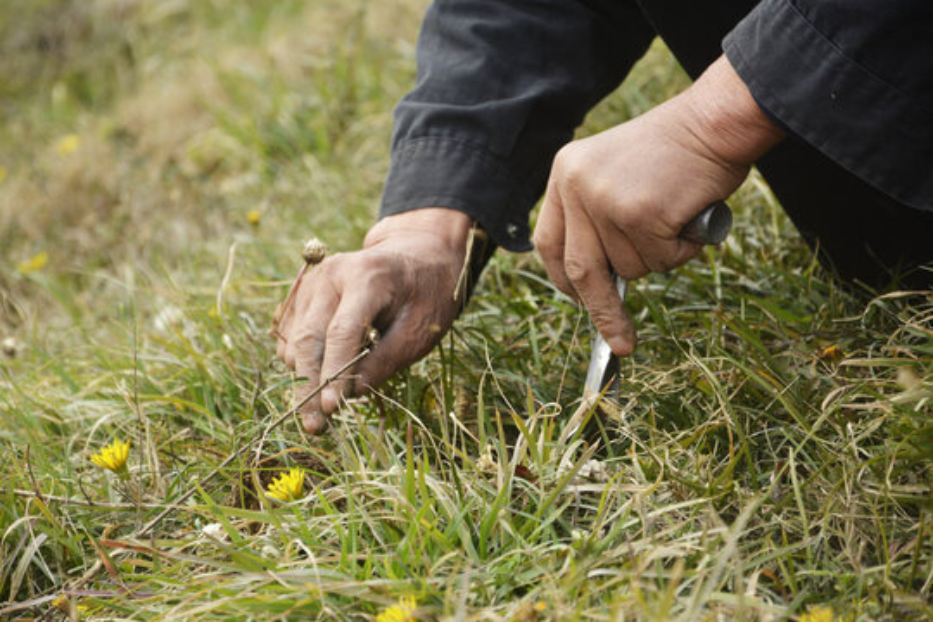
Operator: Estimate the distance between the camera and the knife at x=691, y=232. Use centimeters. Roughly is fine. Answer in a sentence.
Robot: The depth of the knife at x=691, y=232 is 70 centimeters.
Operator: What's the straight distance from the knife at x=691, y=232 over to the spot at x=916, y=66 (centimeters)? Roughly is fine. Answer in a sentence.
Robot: Going straight from the knife at x=691, y=232 to the spot at x=916, y=66 covers 14 centimeters.
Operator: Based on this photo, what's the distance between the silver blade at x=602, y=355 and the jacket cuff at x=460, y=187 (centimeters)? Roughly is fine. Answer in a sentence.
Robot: The actual distance between the silver blade at x=602, y=355 and the jacket cuff at x=460, y=187 is close to 15 centimeters.
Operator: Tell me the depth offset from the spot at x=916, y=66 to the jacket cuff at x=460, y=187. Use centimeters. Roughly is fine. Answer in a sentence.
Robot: Seen from the camera, the jacket cuff at x=460, y=187 lies further off than the spot at x=916, y=66 by about 18 centimeters.
